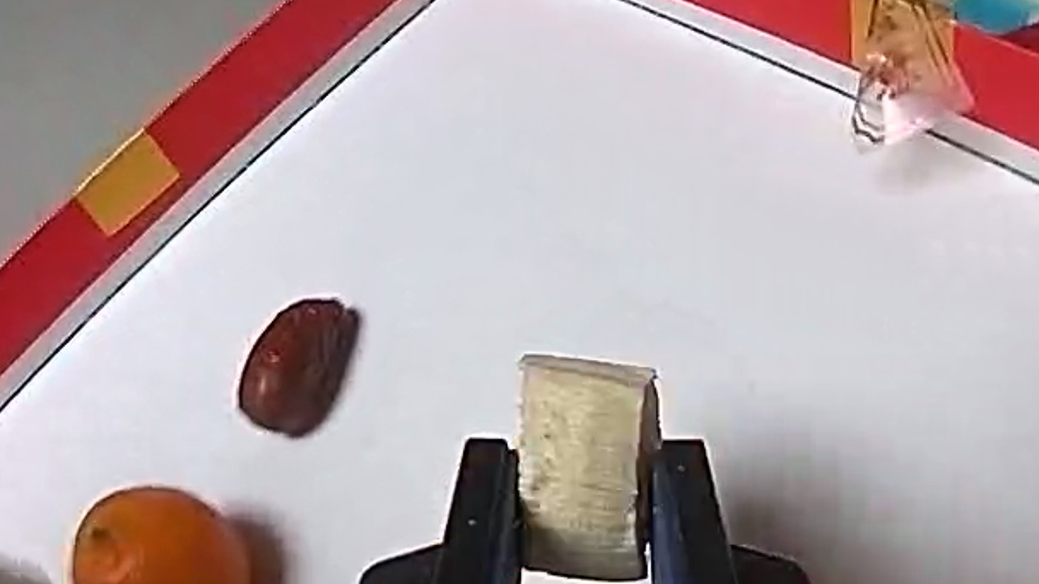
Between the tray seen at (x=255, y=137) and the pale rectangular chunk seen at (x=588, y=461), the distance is 17.7 centimeters.
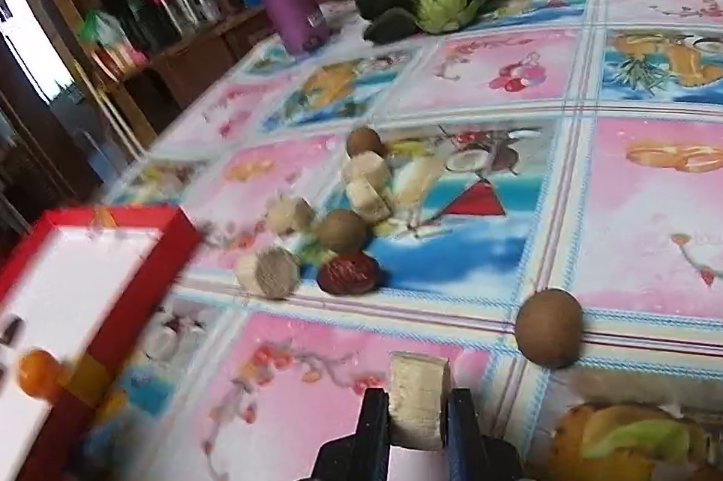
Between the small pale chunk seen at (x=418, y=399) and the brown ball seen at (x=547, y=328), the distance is 4.9 centimeters.
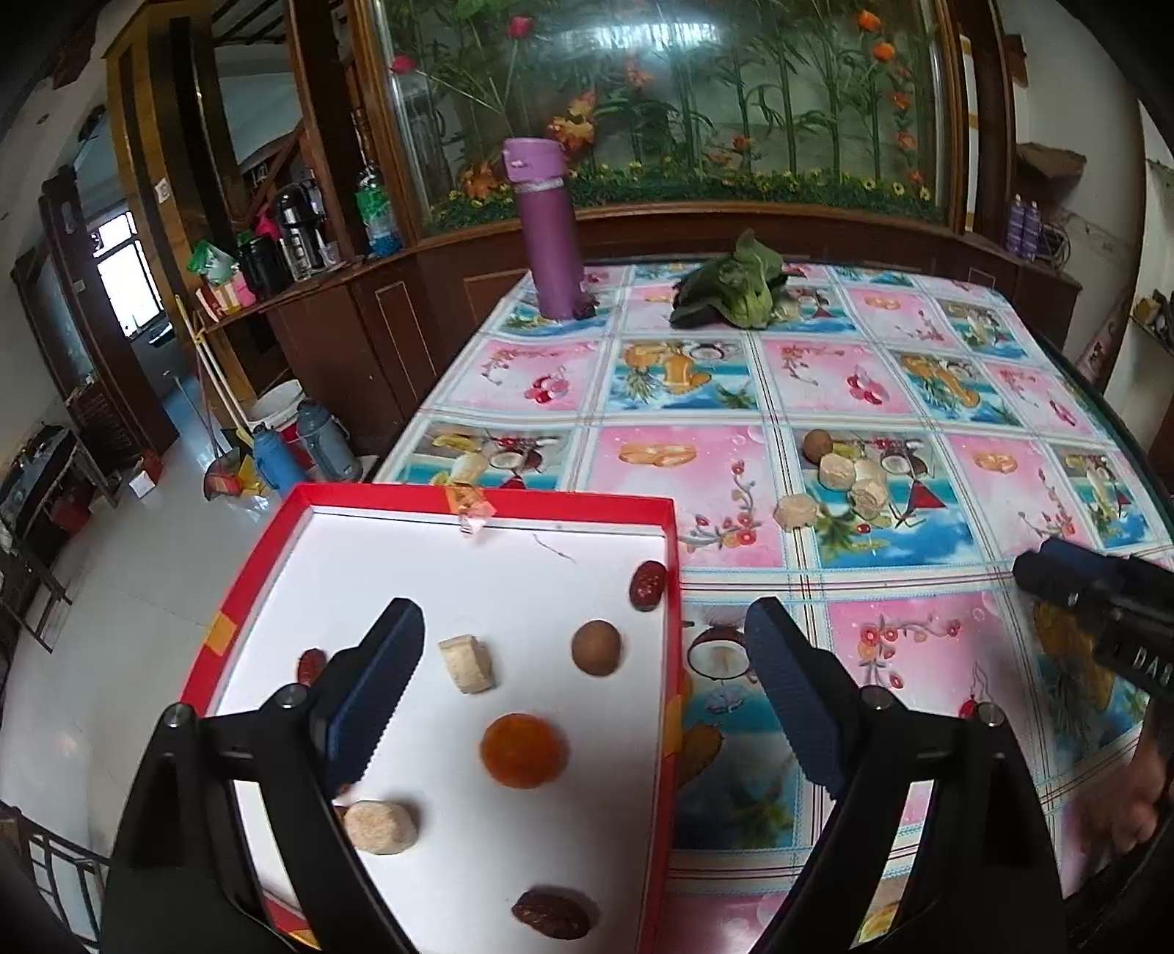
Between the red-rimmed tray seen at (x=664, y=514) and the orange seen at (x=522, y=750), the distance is 14.5 centimeters.
